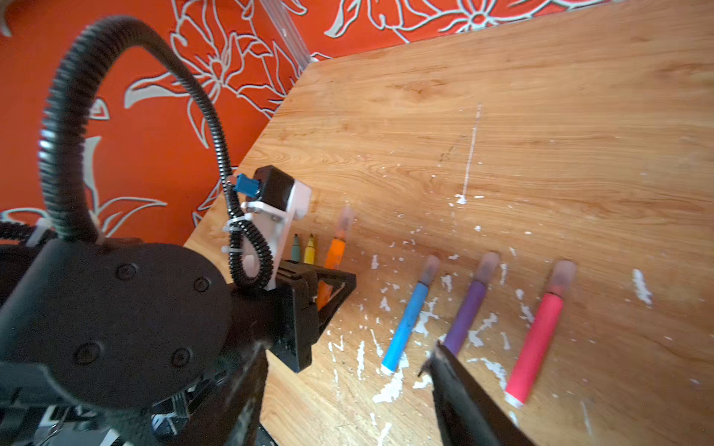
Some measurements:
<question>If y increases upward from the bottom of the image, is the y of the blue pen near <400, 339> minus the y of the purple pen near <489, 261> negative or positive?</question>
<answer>Negative</answer>
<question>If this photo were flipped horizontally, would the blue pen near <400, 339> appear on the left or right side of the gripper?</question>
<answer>Left</answer>
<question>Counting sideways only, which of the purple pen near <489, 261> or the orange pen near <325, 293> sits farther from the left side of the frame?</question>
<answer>The purple pen</answer>
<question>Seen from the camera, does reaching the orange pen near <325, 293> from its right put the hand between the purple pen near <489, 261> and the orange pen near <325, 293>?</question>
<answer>Yes</answer>
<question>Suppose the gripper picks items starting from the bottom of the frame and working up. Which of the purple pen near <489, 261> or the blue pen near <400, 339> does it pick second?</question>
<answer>The purple pen</answer>
